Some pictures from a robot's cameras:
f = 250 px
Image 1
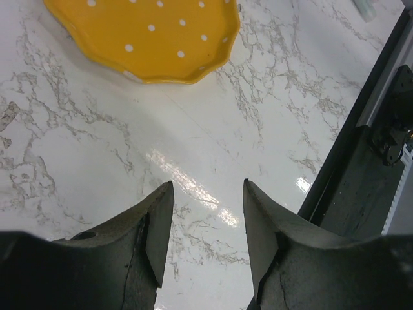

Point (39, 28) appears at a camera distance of 22.2 centimetres.
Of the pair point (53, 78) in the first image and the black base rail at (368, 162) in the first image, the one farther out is the black base rail at (368, 162) in the first image.
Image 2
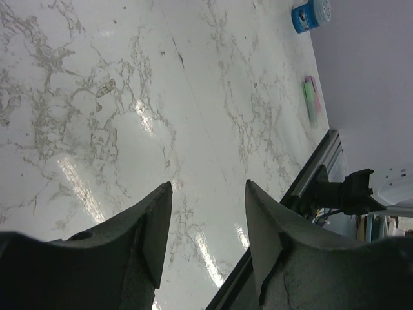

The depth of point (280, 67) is 53.2 centimetres.
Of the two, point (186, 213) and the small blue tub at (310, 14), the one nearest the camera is point (186, 213).
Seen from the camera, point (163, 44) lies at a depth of 30.1 centimetres.
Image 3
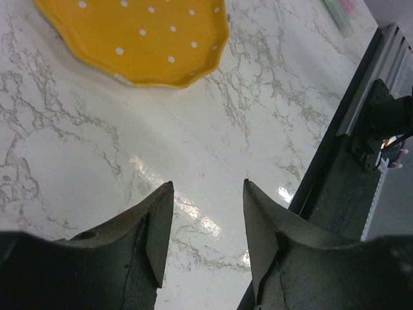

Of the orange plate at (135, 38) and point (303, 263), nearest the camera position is point (303, 263).
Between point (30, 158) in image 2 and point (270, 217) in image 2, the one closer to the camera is point (270, 217) in image 2.
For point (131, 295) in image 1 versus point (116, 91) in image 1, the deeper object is point (116, 91) in image 1.
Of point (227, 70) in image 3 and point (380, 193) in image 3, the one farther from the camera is point (380, 193) in image 3.
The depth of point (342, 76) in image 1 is 39.8 centimetres.
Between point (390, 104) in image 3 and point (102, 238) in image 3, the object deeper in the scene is point (390, 104) in image 3.
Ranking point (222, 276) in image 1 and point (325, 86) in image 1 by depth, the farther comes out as point (325, 86) in image 1.
